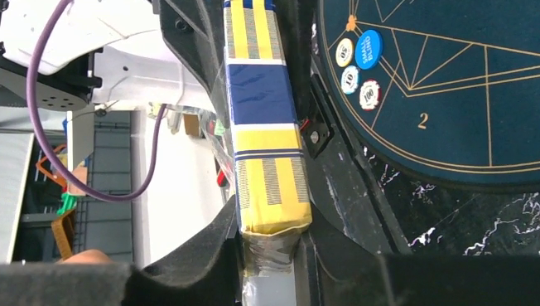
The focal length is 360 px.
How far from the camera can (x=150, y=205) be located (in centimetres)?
223.0

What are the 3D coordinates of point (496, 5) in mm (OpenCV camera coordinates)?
(200, -130, 310)

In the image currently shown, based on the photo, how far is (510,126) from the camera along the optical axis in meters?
0.298

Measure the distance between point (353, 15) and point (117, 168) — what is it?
8.030 ft

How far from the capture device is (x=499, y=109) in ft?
1.009

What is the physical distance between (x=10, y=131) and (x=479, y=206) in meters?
3.543

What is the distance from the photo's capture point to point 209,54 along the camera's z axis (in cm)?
16.0

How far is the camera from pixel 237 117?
0.108 meters

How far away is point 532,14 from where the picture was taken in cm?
28.3

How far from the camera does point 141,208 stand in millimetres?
2254

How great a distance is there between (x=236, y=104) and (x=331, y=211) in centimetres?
46.6

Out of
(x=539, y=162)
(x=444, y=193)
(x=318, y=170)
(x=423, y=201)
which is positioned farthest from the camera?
(x=318, y=170)

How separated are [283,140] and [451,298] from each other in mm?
77

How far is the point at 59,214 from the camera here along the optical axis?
235.4 centimetres

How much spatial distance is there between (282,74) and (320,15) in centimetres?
51.3

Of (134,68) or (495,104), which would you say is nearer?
(495,104)

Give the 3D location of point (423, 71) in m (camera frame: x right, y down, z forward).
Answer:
(0.167, -0.088, 0.385)

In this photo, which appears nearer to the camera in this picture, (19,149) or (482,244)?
(482,244)

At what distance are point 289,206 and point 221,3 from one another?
3.56 inches

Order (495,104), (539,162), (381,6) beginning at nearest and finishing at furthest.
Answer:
(539,162) → (495,104) → (381,6)

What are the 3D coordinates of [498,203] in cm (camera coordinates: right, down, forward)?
(20.2, 4.5, 31.1)

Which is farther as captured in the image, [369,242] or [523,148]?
[369,242]

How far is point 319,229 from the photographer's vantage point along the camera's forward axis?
9.9cm
